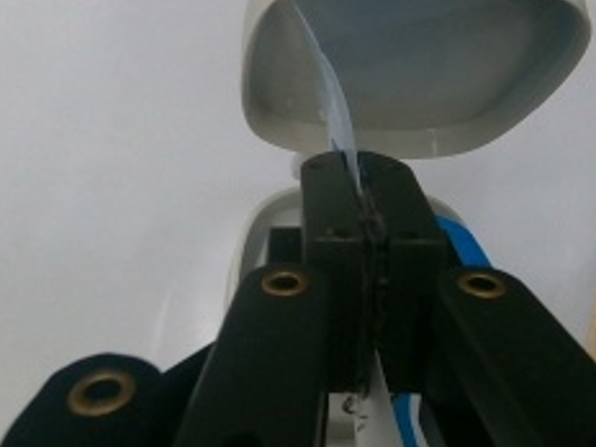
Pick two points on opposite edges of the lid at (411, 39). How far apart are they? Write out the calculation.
Actual size ≈ 7.2 cm
Opposite edges: (245, 29), (581, 51)
Apparent size = sqrt((581 - 245)^2 + (51 - 29)^2) = 337 px
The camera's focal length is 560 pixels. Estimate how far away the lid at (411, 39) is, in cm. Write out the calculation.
Depth = focal length * actual size / apparent size = 560 * 7.2 / 337 = 12.0 cm
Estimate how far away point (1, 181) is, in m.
0.253
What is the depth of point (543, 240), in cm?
29.3
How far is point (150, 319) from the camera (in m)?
0.247
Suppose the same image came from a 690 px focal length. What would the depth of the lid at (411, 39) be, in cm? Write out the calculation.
Depth = focal length * actual size / apparent size = 690 * 7.2 / 337 = 14.7 cm
